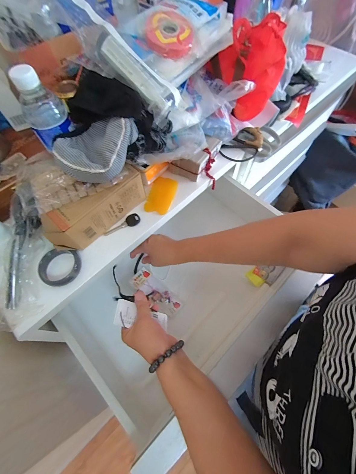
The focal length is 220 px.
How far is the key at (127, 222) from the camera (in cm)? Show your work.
Edge pixels: (104, 234), (139, 216)
True span ≈ 7.9 cm
Span in pixels = √((139 − 104)² + (234 − 216)²) = 39 px
Depth = focal length × true span ÷ span in pixels = 220 × 7.9 ÷ 39 = 44.6 cm
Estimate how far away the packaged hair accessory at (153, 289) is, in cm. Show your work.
Edge pixels: (136, 273), (177, 311)
True span ≈ 13.6 cm
Span in pixels = √((177 − 136)² + (311 − 273)²) = 56 px
Depth = focal length × true span ÷ span in pixels = 220 × 13.6 ÷ 56 = 53.4 cm
